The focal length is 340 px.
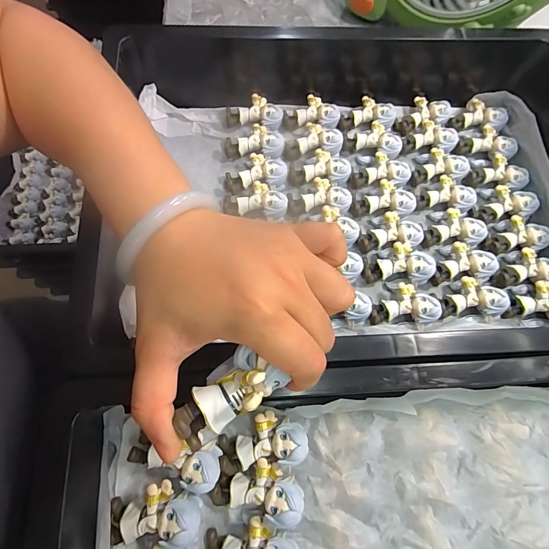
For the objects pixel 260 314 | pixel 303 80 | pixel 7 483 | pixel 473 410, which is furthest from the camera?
pixel 303 80

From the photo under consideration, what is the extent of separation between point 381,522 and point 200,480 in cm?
13.6

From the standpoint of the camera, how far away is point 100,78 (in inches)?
7.89

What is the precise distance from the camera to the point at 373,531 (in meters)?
0.255

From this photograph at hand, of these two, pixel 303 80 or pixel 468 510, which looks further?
pixel 303 80

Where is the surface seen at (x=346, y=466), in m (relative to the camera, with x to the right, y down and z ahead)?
(0.052, 0.143, 0.263)

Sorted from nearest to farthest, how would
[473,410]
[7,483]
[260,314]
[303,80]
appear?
[260,314]
[7,483]
[473,410]
[303,80]

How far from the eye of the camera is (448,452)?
276 millimetres

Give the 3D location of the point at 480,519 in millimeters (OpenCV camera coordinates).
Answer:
(145, 175, 262)

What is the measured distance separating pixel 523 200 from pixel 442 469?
265 mm

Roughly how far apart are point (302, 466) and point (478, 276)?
9.16 inches

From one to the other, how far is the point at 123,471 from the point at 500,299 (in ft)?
1.115

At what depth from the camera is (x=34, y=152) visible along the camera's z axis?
2.465 ft

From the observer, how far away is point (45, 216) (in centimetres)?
71.3

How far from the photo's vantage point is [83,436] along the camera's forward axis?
9.41 inches

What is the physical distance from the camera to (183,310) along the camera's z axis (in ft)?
0.476

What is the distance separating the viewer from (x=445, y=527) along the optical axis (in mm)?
260

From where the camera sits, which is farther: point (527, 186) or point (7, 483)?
point (527, 186)

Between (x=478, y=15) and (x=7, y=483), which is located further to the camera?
(x=478, y=15)

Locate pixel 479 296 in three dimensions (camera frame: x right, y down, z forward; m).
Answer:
(0.184, 0.020, 0.326)

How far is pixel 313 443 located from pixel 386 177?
0.258 metres

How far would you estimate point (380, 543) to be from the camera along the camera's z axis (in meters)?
0.253

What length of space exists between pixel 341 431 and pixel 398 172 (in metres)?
0.252
